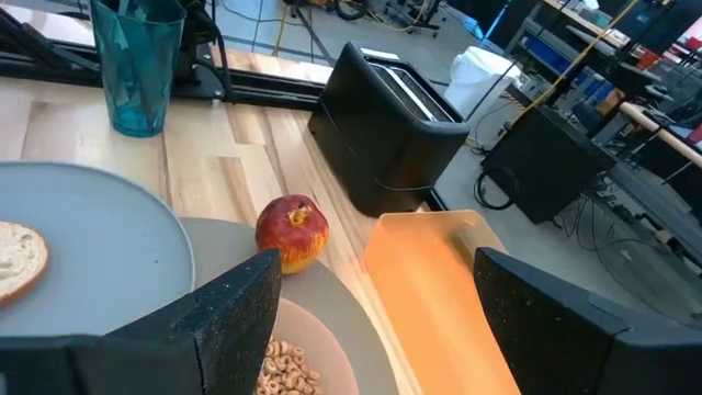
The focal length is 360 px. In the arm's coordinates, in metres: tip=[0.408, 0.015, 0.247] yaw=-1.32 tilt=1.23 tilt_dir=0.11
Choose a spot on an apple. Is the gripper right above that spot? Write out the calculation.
Apple: at (291, 224)
Going straight down, the gripper lands: below the image
Offset right in the image: about -0.003 m
Offset up in the image: about 0.173 m
Image right, in the arm's axes = (cos(yaw), sin(yaw)) = (cos(-1.32), sin(-1.32)) = (0.248, -0.969)
Image up, in the arm's axes = (-sin(yaw), cos(yaw)) = (0.969, 0.248)
Move = offset right * image right + offset up * image up = -0.003 * (0.248, -0.969) + 0.173 * (0.969, 0.248) = (0.167, 0.046) m
New position = tip + move = (0.408, 0.015) + (0.167, 0.046) = (0.575, 0.061) m
Length of the move = sqrt(0.167^2 + 0.046^2) = 0.173 m
Lined up (within 0.02 m)? 0.173 >= 0.02, so no
